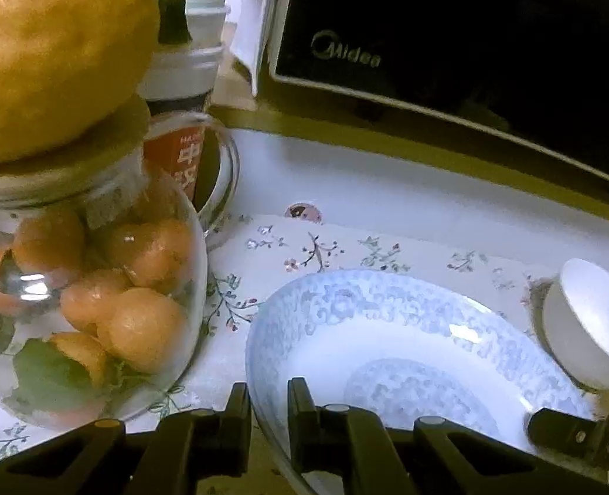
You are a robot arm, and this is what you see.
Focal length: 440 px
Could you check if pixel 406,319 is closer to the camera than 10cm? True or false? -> False
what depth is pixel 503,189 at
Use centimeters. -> Approximately 34.4cm
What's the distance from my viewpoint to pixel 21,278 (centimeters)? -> Approximately 14.0cm
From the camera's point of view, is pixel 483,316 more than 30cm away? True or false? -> False
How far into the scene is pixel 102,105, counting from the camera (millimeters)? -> Approximately 112mm
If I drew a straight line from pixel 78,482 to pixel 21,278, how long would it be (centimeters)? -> Approximately 10.9cm
